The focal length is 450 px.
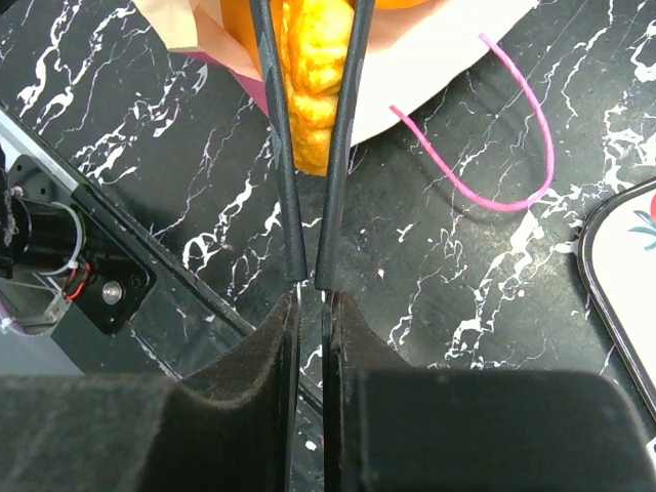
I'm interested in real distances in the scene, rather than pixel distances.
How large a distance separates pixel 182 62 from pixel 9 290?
0.895ft

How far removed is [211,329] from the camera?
14.38 inches

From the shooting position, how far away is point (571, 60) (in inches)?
11.98

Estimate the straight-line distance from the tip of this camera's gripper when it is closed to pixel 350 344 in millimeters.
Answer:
57

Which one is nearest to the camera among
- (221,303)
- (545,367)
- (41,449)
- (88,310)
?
(41,449)

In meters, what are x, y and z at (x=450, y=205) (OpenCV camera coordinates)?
(0.088, -0.029, 0.319)

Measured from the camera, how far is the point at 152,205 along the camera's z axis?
0.392m

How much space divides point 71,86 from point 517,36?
401 millimetres

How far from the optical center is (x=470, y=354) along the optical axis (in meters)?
0.304

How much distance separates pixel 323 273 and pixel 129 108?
1.185 ft

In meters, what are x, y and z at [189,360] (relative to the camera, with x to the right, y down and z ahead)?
(-0.115, 0.095, 0.369)

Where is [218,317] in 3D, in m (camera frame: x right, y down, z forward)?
(-0.089, 0.058, 0.365)

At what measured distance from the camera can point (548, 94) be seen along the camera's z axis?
1.005 ft

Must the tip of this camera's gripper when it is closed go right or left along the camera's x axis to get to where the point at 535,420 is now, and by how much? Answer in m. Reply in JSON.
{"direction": "right", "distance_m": 0.019}

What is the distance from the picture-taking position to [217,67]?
387 mm

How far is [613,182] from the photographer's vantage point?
28.9 centimetres

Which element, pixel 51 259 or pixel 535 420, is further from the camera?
pixel 51 259

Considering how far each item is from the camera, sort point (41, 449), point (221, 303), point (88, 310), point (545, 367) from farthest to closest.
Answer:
point (88, 310) → point (221, 303) → point (545, 367) → point (41, 449)

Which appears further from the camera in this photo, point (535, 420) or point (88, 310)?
point (88, 310)

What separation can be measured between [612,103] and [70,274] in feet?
1.480

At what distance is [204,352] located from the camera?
14.41 inches

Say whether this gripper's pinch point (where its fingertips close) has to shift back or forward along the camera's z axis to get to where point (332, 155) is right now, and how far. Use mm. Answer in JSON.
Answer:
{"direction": "back", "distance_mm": 23}

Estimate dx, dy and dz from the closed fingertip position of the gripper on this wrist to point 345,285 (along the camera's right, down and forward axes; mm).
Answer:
(18, 11, 186)

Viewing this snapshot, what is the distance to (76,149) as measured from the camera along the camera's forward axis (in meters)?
0.423

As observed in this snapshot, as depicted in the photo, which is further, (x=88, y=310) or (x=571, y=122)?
(x=88, y=310)

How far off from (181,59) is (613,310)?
0.392 metres

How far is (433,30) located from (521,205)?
0.430ft
